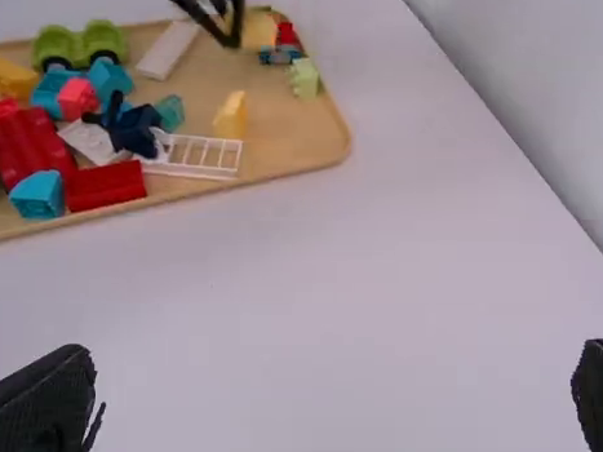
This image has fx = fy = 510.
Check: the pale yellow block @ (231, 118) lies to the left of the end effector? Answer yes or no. Yes
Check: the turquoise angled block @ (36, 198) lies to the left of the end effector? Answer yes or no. Yes
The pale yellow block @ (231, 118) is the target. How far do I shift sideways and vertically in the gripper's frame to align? 0.101 m to the left, 0.081 m down
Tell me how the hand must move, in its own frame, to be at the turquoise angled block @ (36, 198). 0.243 m to the left, 0.114 m down, 0.290 m forward
